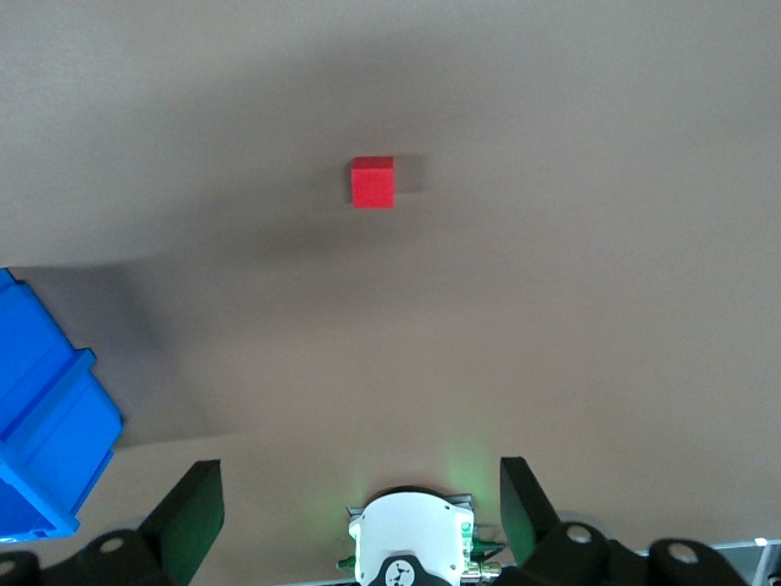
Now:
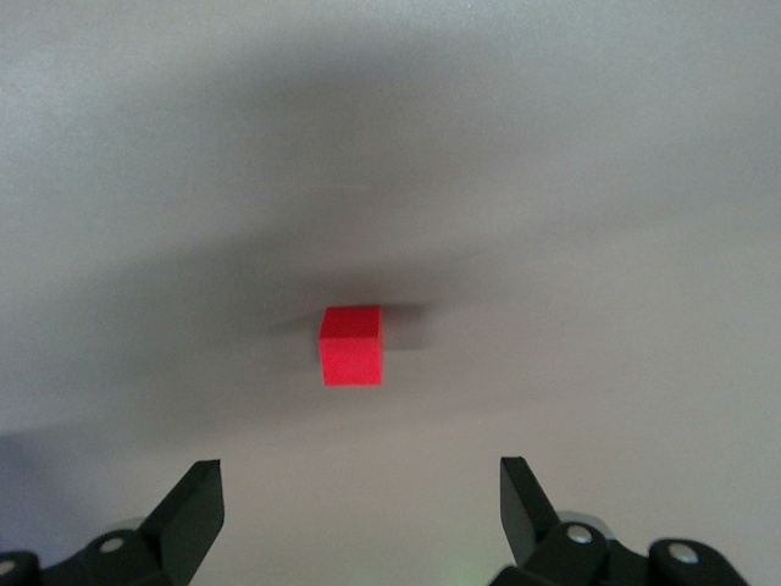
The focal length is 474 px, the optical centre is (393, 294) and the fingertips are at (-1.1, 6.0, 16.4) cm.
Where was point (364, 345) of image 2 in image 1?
[382, 175]
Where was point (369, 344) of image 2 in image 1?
[385, 174]
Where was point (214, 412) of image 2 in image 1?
[267, 244]
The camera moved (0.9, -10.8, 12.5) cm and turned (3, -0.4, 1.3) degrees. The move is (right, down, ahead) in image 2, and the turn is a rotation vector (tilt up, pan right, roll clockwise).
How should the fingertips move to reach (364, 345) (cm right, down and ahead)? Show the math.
Same point in image 1: (382, 175)
Lens distortion: small
Without the rotation = (382, 175) rotated by (-3, 0.4, -1.3) degrees = (383, 201)
Disparity in y = 201 - 345 = -144 px
Pixels from centre = 201 - 294 = -93 px
Depth = (focal length * move down - pixels from centre * move ahead) / disparity = (474 * (-10.8) - (-93) * 12.5) / (-144) = (-5119.2 - (-1162.5)) / (-144) = -3956.7 / (-144) = 27.5 cm
Right of the camera = (x - centre x) * depth / focal length = (364 - 393) * 27.5 / 474 = -1.7 cm
Down from the camera = (y - centre y) * depth / focal length = (345 - 294) * 27.5 / 474 = 3.0 cm
Offset = (right, down, depth) - fingertips = (-1.7, 3.0, 27.5) - (-1.1, 6.0, 16.4) = (-0.6, -3.0, 11.1) cm
Would the fingertips close on that exact spot? no
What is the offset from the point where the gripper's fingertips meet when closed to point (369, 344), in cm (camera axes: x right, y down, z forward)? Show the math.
Same point in image 1: (385, 174)
Lens distortion: small
Without the rotation = (385, 174) rotated by (-3, 0.4, -1.3) degrees = (386, 200)
Disparity in y = 200 - 344 = -144 px
Pixels from centre = 200 - 294 = -94 px
Depth = (focal length * move down - pixels from centre * move ahead) / disparity = (474 * (-10.8) - (-94) * 12.5) / (-144) = (-5119.2 - (-1175)) / (-144) = -3944.2 / (-144) = 27.4 cm
Right of the camera = (x - centre x) * depth / focal length = (369 - 393) * 27.4 / 474 = -1.4 cm
Down from the camera = (y - centre y) * depth / focal length = (344 - 294) * 27.4 / 474 = 2.9 cm
Offset = (right, down, depth) - fingertips = (-1.4, 2.9, 27.4) - (-1.1, 6.0, 16.4) = (-0.3, -3.1, 11.0) cm
Would the fingertips close on that exact spot? no
